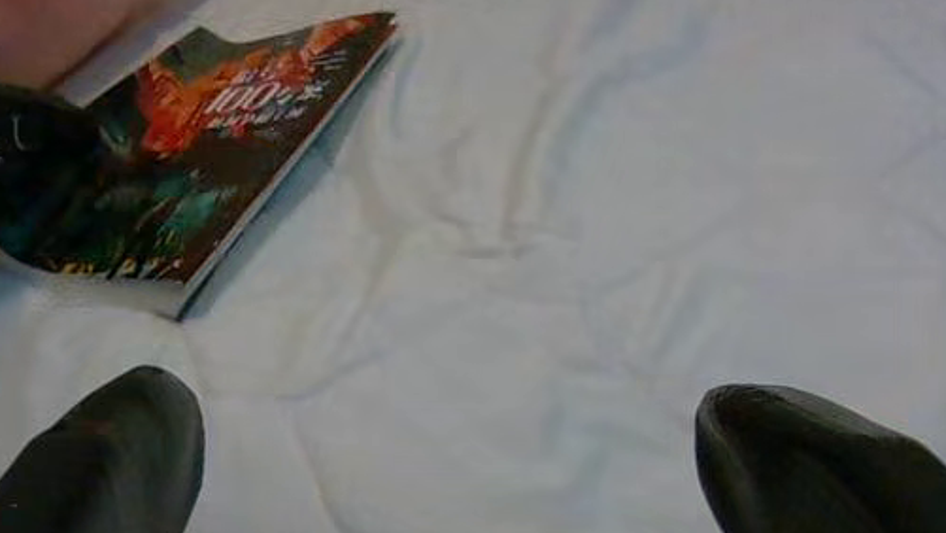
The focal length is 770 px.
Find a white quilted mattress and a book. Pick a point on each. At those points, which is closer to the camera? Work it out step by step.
White quilted mattress: pixel (669, 150), depth ≈ 30.8 cm
Book: pixel (212, 121), depth ≈ 39.3 cm
Depths: 30.8 < 39.3
Closer: white quilted mattress
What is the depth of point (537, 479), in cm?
24.2
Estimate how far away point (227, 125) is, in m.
0.388
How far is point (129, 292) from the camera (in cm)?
32.7
